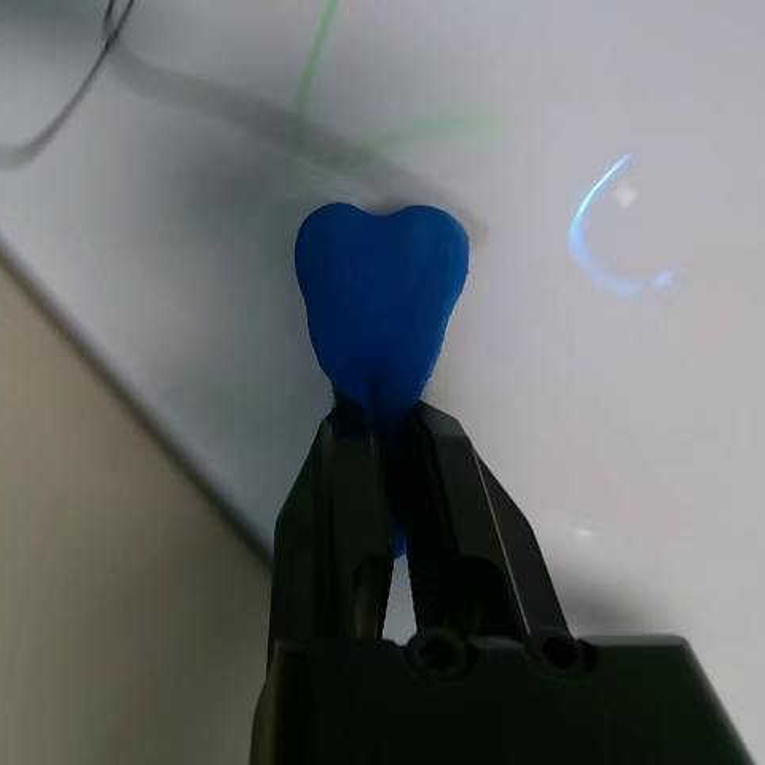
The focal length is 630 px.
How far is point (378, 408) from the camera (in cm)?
12.1
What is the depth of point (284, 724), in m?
0.060
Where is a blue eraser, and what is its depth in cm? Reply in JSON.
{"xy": [381, 278], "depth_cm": 12.1}
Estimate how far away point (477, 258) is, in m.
0.138
